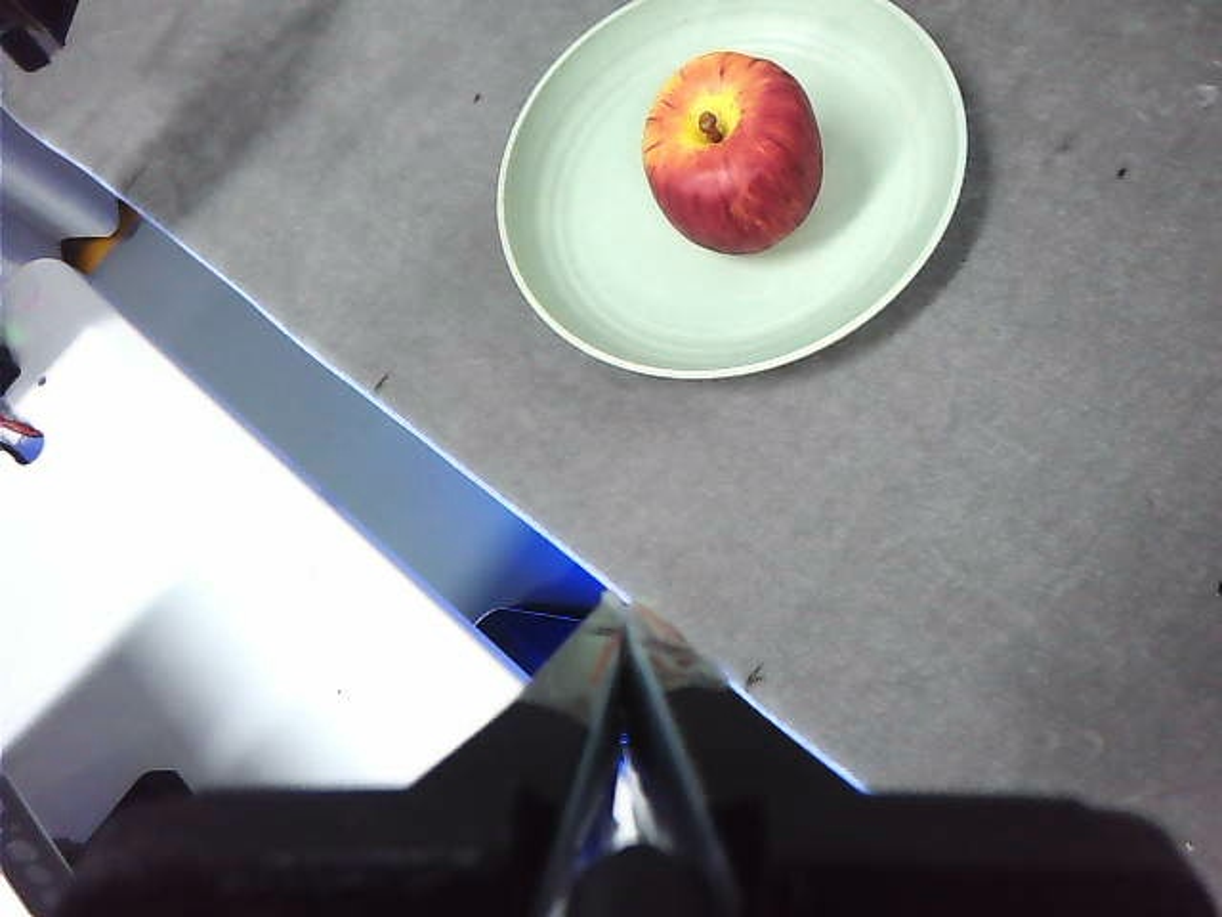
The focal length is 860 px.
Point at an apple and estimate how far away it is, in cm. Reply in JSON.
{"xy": [734, 151], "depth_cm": 32.3}
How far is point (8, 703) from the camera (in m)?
0.405
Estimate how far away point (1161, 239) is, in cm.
33.3
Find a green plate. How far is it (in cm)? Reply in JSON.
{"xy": [611, 249], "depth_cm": 39.8}
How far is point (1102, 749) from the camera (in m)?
0.290
